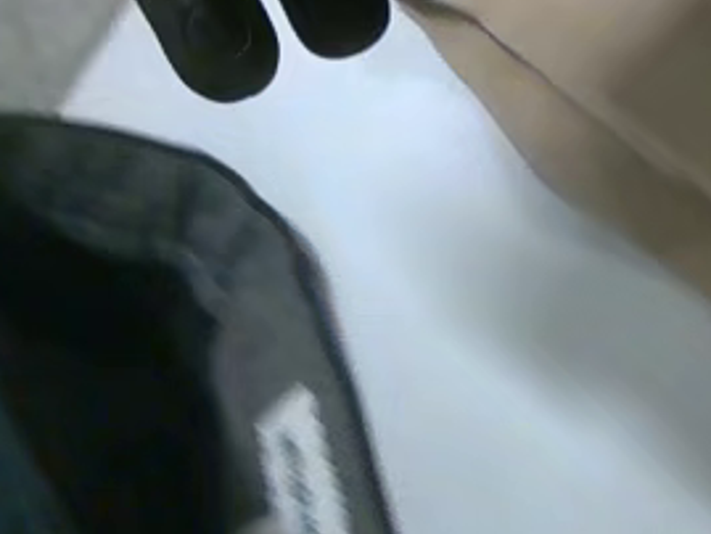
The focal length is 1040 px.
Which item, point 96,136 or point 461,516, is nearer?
point 461,516

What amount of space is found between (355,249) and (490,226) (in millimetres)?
53

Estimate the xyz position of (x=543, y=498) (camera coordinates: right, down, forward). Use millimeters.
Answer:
(35, 43, 197)

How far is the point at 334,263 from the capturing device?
0.961 ft

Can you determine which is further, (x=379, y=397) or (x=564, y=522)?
(x=379, y=397)

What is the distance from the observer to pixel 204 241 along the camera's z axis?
1.020 ft

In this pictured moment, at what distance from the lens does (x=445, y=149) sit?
0.273 meters

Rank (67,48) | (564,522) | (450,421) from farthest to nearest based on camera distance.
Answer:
(67,48) → (450,421) → (564,522)

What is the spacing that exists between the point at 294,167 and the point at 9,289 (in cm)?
8.9

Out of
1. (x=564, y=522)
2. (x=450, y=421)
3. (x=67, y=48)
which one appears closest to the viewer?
(x=564, y=522)

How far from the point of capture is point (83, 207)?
0.312 metres

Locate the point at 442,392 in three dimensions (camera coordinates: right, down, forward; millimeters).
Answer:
(20, 27, 232)

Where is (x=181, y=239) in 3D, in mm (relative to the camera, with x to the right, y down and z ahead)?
(-49, -9, 315)

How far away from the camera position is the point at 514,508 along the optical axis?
0.201 m

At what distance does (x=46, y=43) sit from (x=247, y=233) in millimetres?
354

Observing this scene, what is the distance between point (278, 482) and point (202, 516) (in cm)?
2.6

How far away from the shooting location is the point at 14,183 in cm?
30.3

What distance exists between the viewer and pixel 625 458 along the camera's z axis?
18.5 centimetres

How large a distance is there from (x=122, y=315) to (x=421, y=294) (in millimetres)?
108

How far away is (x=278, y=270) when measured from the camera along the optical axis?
290 mm

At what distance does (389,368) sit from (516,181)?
53mm

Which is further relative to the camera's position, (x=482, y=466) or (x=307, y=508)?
(x=307, y=508)

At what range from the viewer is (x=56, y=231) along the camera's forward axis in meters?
0.315
